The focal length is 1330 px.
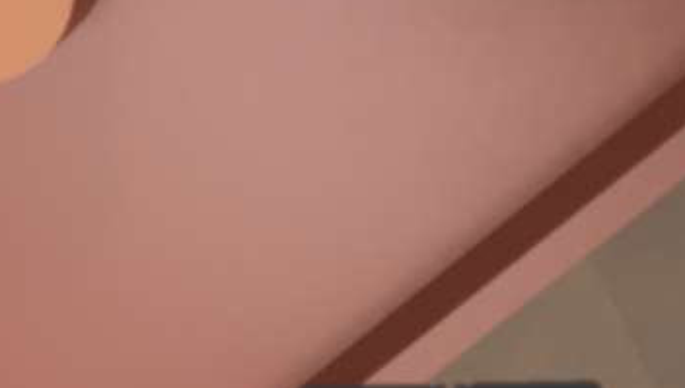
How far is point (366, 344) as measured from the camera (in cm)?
21.8

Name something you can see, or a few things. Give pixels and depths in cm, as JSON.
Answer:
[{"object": "tray", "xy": [277, 38], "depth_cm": 20.4}]

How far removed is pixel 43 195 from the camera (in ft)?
0.72

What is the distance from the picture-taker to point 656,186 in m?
0.19

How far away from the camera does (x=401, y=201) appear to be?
212 millimetres

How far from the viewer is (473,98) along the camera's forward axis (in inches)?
8.06

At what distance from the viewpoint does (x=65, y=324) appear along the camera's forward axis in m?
0.23

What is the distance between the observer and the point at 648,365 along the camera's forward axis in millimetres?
223
